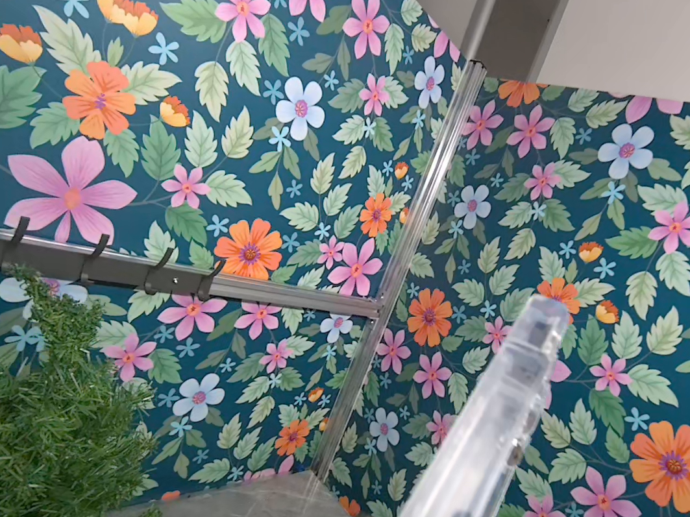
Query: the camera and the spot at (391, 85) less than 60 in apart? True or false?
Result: true
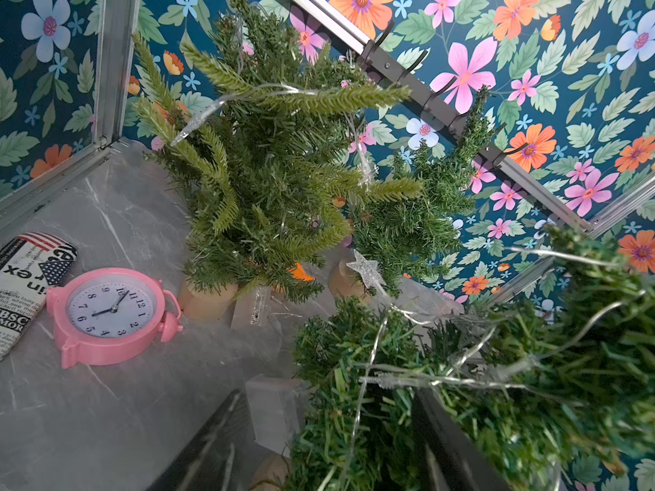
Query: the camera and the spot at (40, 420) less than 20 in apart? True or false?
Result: true
